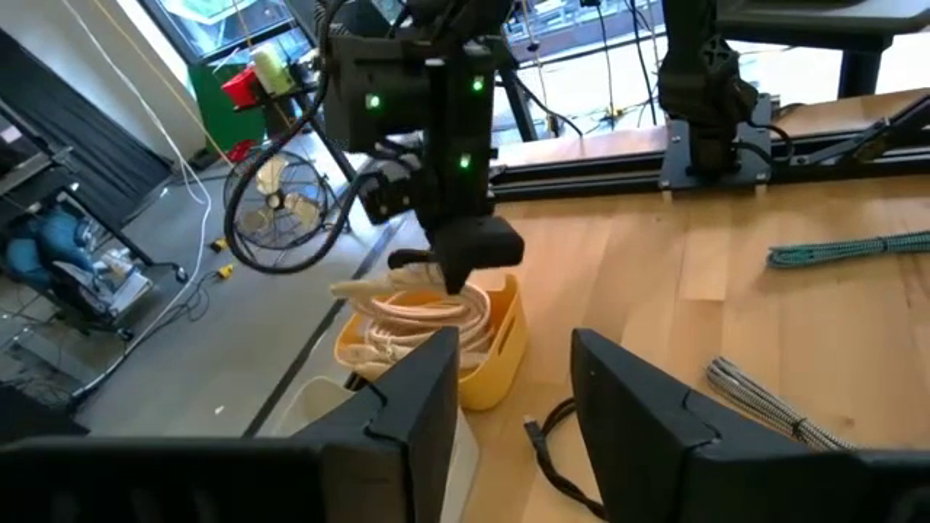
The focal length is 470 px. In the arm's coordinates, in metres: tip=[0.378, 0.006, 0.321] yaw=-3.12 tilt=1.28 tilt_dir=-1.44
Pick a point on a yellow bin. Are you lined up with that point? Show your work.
Yellow bin: at (487, 349)
Going straight down, the gripper lands: below the picture
Offset right in the picture ≈ -0.089 m
Offset up in the picture ≈ 0.252 m
Picture right, in the arm's axes = (cos(yaw), sin(yaw)) = (cos(-3.12), sin(-3.12)) = (-1.000, -0.022)
Picture up, in the arm's axes = (-sin(yaw), cos(yaw)) = (0.022, -1.000)
Move = offset right × picture right + offset up × picture up = -0.089 × (-1.000, -0.022) + 0.252 × (0.022, -1.000) = (0.095, -0.250) m
Target = tip + move = (0.378, 0.006) + (0.095, -0.250) = (0.473, -0.244) m
Distance to move = √(0.095² + (-0.250)²) = 0.267 m
Lined up (within 0.02 m)? 0.267 ≥ 0.02, so no
